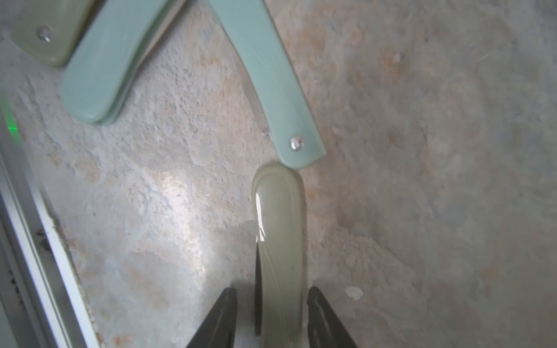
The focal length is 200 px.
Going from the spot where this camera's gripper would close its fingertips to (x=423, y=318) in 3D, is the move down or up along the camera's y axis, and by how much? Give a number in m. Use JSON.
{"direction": "down", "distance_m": 0.018}

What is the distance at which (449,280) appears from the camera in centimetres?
10.6

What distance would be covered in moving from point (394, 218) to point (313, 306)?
0.201ft

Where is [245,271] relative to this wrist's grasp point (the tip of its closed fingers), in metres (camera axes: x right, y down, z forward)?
(-0.013, -0.009, 0.005)

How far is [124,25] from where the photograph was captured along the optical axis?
0.088 metres

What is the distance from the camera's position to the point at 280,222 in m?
0.095

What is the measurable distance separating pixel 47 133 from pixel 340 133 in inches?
5.71

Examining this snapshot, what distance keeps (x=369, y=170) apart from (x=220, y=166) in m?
0.078

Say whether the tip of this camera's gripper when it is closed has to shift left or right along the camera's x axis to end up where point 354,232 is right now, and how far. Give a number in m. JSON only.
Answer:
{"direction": "right", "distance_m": 0.044}

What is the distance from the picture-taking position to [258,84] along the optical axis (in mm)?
96

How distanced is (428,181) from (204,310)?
0.133m

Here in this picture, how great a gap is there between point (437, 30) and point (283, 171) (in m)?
0.110

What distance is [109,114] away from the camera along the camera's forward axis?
0.308 ft

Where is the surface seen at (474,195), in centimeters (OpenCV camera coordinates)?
(11.2, 0.6, 10.6)

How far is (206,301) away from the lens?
0.099m

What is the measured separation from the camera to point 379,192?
10.4 centimetres

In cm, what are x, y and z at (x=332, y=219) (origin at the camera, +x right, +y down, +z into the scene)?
(3.2, 1.8, 10.2)

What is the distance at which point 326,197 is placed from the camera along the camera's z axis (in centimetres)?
10.2

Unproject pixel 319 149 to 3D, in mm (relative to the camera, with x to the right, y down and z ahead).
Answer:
(25, -16, 99)

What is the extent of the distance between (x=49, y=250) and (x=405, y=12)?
21.4cm

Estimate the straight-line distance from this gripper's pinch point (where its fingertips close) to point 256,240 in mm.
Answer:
25

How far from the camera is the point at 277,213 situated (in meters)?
0.095
